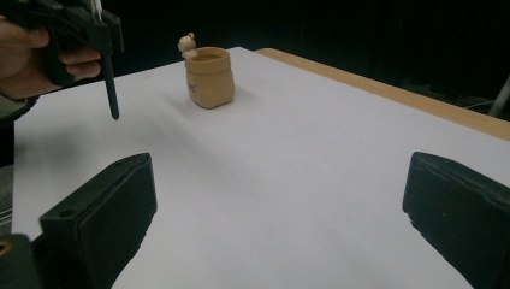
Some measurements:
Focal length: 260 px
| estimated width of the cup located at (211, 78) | 2.7 in. |
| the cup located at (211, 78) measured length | 4.1 in. |
